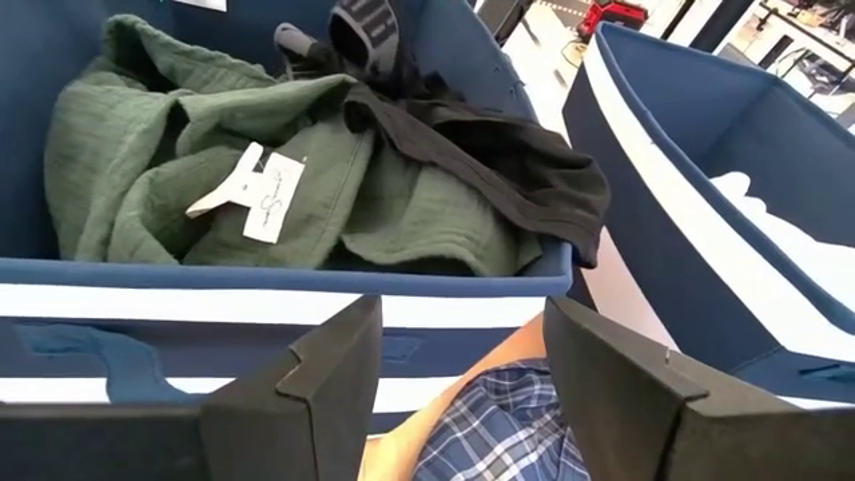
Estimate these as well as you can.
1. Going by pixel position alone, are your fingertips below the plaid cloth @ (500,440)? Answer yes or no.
No.
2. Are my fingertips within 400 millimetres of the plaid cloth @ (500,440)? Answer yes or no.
yes
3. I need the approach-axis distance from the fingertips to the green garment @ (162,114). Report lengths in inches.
It's 5.1 inches.
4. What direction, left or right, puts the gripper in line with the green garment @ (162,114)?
The answer is left.
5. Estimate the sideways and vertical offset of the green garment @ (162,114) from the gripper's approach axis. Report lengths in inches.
Move the gripper 5.7 inches to the left and 1.5 inches up.
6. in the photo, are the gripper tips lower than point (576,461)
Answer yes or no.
No.
